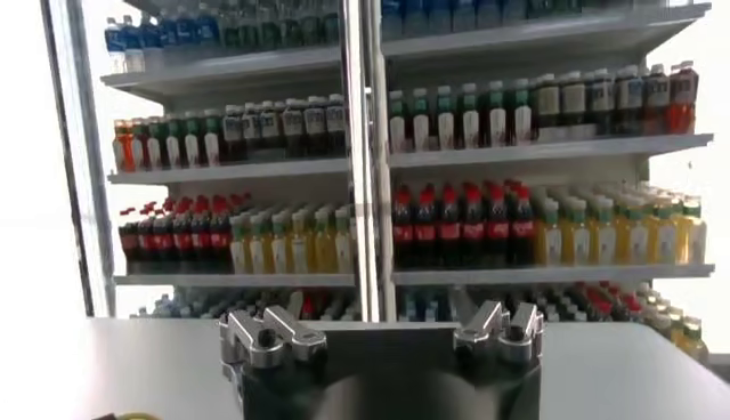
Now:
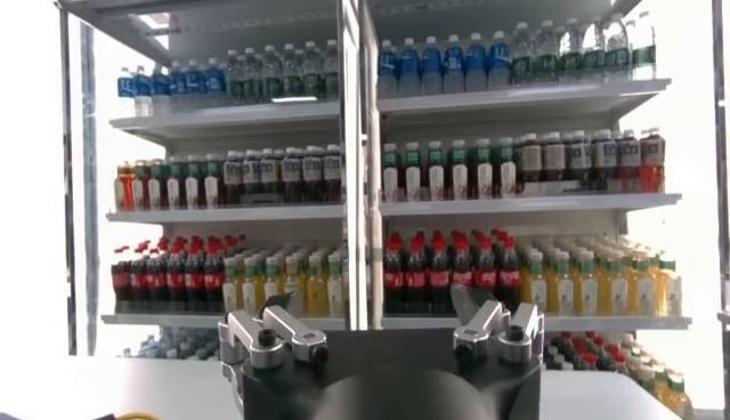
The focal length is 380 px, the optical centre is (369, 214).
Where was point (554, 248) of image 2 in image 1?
[571, 196]
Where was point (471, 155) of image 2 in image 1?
[483, 100]
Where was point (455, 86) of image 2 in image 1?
[466, 23]
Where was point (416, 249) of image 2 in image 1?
[426, 202]
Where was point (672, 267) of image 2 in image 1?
[696, 213]
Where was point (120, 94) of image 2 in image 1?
[109, 48]
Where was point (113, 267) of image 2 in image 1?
[121, 229]
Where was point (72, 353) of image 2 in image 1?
[89, 314]
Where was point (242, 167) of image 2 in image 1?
[241, 122]
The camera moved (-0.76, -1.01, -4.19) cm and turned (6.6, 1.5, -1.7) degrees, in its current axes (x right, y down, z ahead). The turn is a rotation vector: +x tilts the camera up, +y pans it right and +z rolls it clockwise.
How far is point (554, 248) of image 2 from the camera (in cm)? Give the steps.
In image 1: (571, 196)
Lens distortion: small
Corrected for the turn = (571, 196) rotated by (-6.6, -1.5, 1.7) degrees = (559, 246)
Disparity in x = 559 - 554 = 5 px, too small to triangulate
Estimated depth: about 118.4 cm
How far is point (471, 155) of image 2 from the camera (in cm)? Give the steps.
In image 1: (483, 100)
Lens distortion: small
Corrected for the turn = (483, 100) rotated by (-6.6, -1.5, 1.7) degrees = (472, 150)
Disparity in y = 150 - 155 = -5 px, too small to triangulate
Estimated depth: about 120.3 cm
